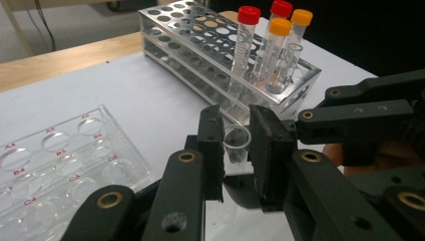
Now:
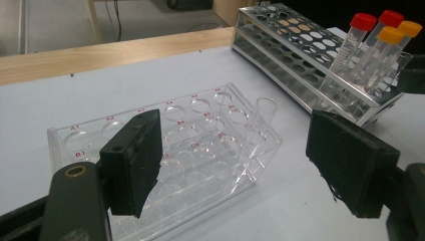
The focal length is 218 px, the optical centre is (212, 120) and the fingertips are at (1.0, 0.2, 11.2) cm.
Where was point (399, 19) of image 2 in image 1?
[288, 9]
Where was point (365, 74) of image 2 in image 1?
[267, 70]
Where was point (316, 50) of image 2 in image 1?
[219, 48]
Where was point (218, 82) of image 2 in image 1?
[121, 97]
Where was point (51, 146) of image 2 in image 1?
out of view
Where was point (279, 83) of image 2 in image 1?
[193, 88]
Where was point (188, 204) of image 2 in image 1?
out of view
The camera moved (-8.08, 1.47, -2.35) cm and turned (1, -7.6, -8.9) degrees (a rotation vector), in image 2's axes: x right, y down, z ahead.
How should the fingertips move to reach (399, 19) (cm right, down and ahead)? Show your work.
Match in image 1: (288, 9)
Lens distortion: small
With the camera's turn undone = (288, 9) rotated by (-1, 7.6, 8.9) degrees = (339, 23)
Parallax in x = 339 − 399 = -60 px
Pixels from centre = 339 − 212 = 127 px
Depth = (focal length × move right − pixels from centre × move ahead) / parallax = (218 × (-8.08) − 127 × (-2.35)) / (-60) = (-1761.44 − (-298.45)) / (-60) = -1462.99 / (-60) = 24.4 cm
Right of the camera ≈ 21.1 cm
Down from the camera ≈ -11.3 cm
From the fingertips = (right, down, depth) − fingertips = (21.1, -11.3, 24.4) − (1.0, 0.2, 11.2) = (20.1, -11.5, 13.2) cm
Between the fingers? no
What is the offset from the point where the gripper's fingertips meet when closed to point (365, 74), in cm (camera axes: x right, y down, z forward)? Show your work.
Match in image 1: (267, 70)
Lens distortion: small
With the camera's turn undone = (267, 70) rotated by (-1, 7.6, 8.9) degrees = (306, 84)
Parallax in x = 306 − 365 = -59 px
Pixels from centre = 306 − 212 = 94 px
Depth = (focal length × move right − pixels from centre × move ahead) / parallax = (218 × (-8.08) − 94 × (-2.35)) / (-59) = (-1761.44 − (-220.9)) / (-59) = -1540.54 / (-59) = 26.1 cm
Right of the camera ≈ 18.5 cm
Down from the camera ≈ -5.5 cm
From the fingertips = (right, down, depth) − fingertips = (18.5, -5.5, 26.1) − (1.0, 0.2, 11.2) = (17.5, -5.7, 14.9) cm
Between the fingers? no
